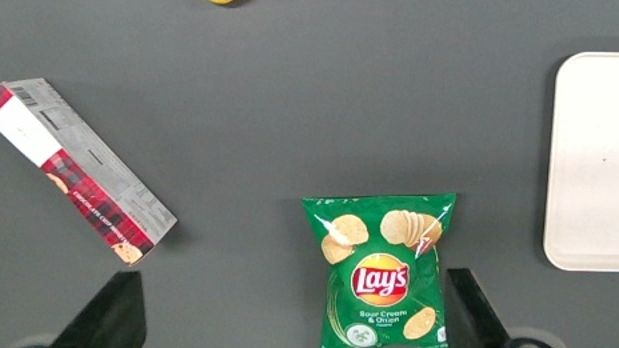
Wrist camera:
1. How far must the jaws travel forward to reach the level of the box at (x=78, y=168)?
36.7 cm.
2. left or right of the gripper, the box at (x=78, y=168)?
Left.
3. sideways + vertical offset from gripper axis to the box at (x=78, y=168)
24.6 cm to the left, then 7.5 cm down.
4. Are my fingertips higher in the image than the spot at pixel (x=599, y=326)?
Yes.
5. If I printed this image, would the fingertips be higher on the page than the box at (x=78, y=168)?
No.
